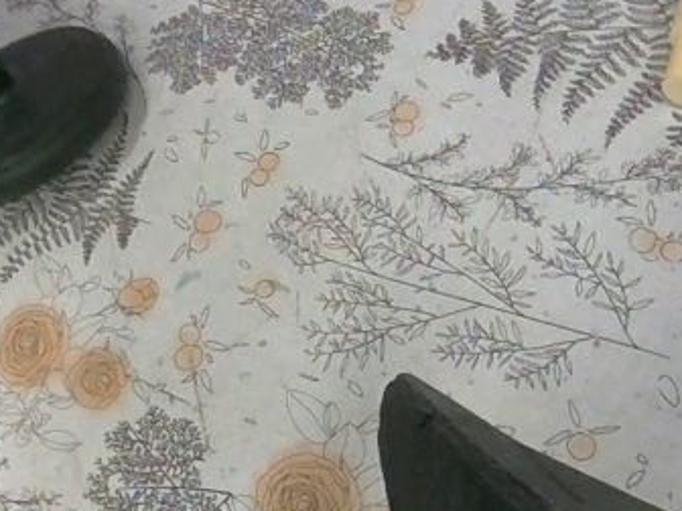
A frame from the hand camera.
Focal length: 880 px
depth reading for the spot at column 222, row 327 - 35.8 cm
depth reading for the spot at column 504, row 122 - 36.2 cm
depth reading for the spot at column 195, row 309 - 36.4 cm
depth reading for the spot at column 175, row 195 - 38.8 cm
